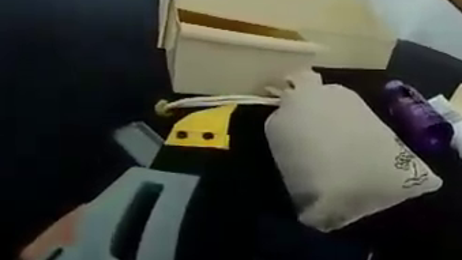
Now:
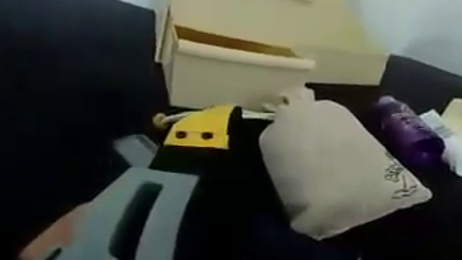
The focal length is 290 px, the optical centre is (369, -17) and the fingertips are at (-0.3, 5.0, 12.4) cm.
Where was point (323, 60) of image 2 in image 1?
[330, 43]
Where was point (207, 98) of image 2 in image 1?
[212, 83]
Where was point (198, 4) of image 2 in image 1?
out of view
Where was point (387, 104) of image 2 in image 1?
[395, 88]
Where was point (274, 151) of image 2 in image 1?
[280, 139]
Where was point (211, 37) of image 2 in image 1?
[215, 20]
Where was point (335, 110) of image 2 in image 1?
[343, 95]
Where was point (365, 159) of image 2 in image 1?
[374, 147]
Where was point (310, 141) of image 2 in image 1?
[317, 128]
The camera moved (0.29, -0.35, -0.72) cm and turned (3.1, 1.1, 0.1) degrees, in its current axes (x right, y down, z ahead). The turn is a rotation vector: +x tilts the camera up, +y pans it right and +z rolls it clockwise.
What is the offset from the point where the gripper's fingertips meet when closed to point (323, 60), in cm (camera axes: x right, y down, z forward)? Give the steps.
Match in image 1: (330, 43)
Lens distortion: small
Corrected for the turn = (330, 43) rotated by (-3.1, -1.1, -0.1) degrees = (324, 60)
Parallax in x = 324 - 323 = 1 px, too small to triangulate
Estimated depth: about 37.9 cm
Right of the camera: about -6.2 cm
Down from the camera: about 10.5 cm
Offset = (right, down, depth) - fingertips = (-6.2, 10.5, 37.9) - (-0.3, 5.0, 12.4) = (-5.9, 5.5, 25.5) cm
Is that point where the fingertips would close? no
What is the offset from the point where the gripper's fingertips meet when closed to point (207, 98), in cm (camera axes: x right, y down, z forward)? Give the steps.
Match in image 1: (212, 83)
Lens distortion: too large to triangulate
Estimated depth: about 19.4 cm
Right of the camera: about -13.1 cm
Down from the camera: about 9.4 cm
Offset = (right, down, depth) - fingertips = (-13.1, 9.4, 19.4) - (-0.3, 5.0, 12.4) = (-12.8, 4.4, 7.0) cm
Is that point where the fingertips would close? no
